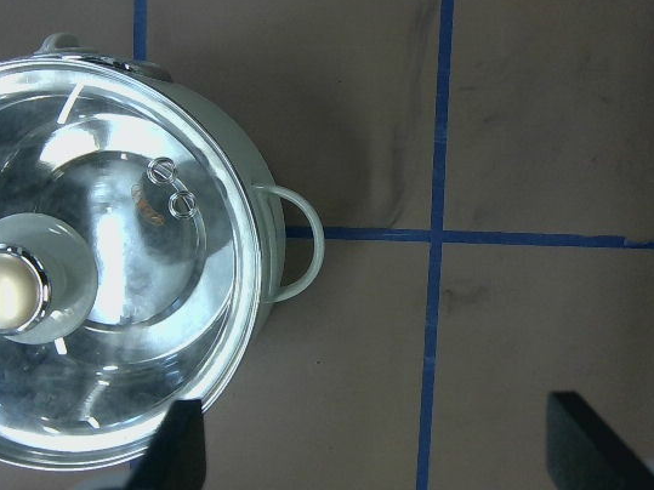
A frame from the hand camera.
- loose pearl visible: 0
- lid position in the image: (170, 320)
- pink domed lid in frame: 0
